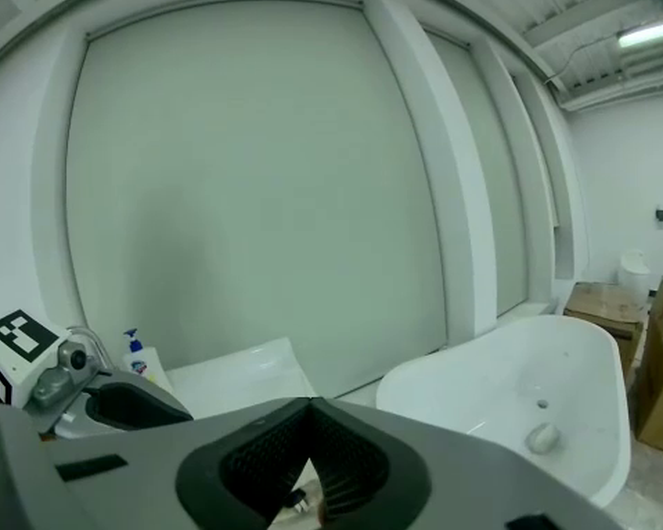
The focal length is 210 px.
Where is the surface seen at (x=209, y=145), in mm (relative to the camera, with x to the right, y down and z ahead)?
(-422, -440, 642)

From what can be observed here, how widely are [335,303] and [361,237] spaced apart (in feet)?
0.930

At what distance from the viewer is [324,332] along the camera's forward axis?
77.6cm

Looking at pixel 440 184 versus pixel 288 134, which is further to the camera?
pixel 440 184

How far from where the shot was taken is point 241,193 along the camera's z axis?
0.683 m

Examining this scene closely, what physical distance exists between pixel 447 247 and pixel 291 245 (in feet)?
2.389

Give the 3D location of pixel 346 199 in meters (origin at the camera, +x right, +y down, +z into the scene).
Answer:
(0.061, -0.255, 0.817)

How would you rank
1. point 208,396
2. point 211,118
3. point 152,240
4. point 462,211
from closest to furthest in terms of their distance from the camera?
point 208,396 < point 152,240 < point 211,118 < point 462,211

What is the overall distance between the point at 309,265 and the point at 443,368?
66.8cm

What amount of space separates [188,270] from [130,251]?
0.230m

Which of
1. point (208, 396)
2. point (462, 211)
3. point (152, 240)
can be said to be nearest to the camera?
point (208, 396)

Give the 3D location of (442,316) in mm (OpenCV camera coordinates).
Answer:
(577, 251, 999)

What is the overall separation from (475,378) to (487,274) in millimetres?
487

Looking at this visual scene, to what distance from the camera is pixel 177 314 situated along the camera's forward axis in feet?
1.952

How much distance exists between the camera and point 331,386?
0.783 metres

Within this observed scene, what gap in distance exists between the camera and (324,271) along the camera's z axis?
781 millimetres

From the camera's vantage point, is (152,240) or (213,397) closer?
(213,397)

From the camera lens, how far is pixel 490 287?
89.2cm

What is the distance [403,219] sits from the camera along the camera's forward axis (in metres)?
0.910

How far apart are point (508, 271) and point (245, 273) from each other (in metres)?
1.607

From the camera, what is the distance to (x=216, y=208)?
652 millimetres

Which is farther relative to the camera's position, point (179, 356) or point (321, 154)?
point (321, 154)

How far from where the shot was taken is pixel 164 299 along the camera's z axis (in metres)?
0.580
